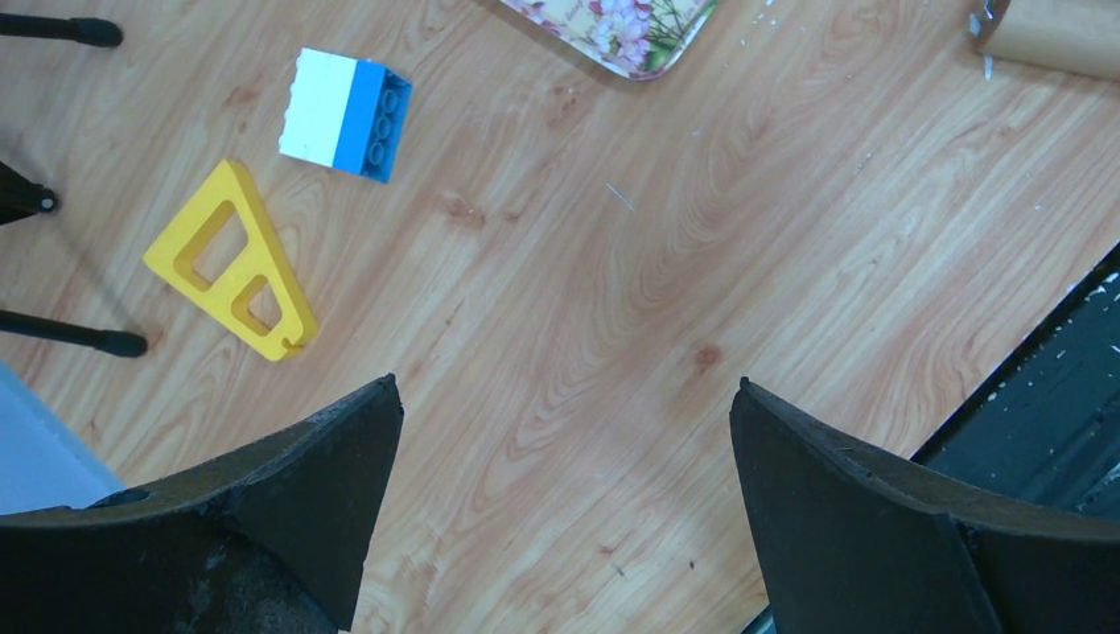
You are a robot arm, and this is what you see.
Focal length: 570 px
**Question:** Suppose the planner mirrors the frame horizontally. Which side, left or right, holds the white-and-blue block at [348, 106]?
(A) left
(B) right
**Answer:** B

**Question:** Which half of the photo, left or right, would you crop off to get rid of the white-and-blue block at [348, 106]?
(A) right
(B) left
**Answer:** B

